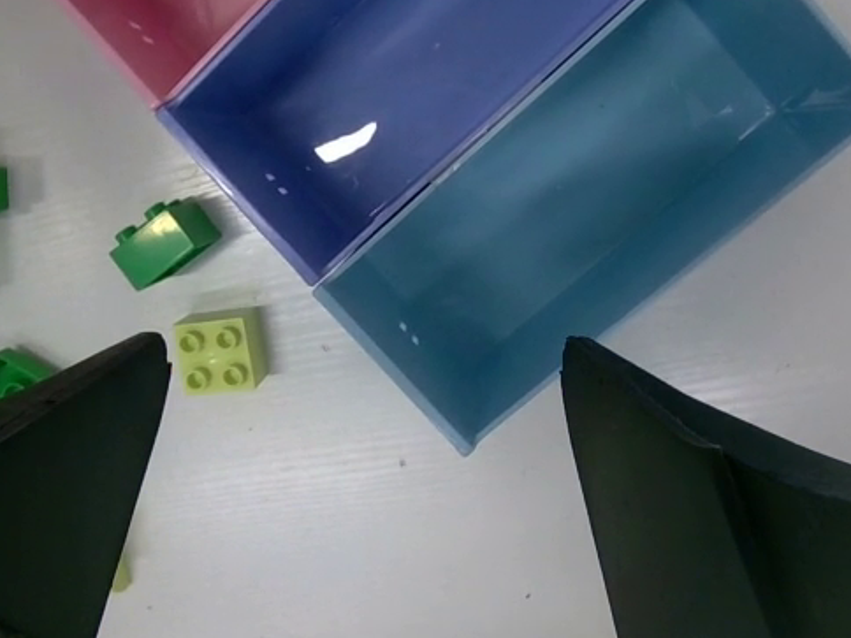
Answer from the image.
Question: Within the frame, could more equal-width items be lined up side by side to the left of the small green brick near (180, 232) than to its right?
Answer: No

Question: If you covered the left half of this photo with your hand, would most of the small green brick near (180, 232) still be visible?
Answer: No

